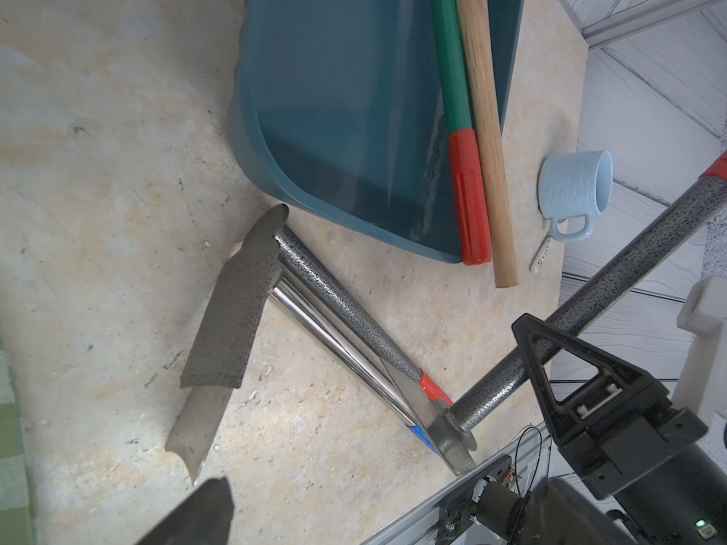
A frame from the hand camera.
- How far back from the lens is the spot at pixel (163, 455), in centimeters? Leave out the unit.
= 22.6
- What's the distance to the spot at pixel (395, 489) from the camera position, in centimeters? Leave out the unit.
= 38.6
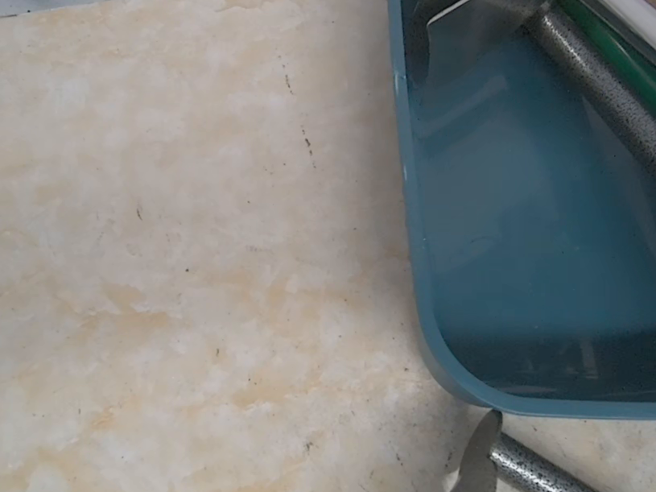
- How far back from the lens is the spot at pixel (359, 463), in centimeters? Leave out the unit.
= 30.2
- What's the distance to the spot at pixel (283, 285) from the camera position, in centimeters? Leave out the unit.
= 33.9
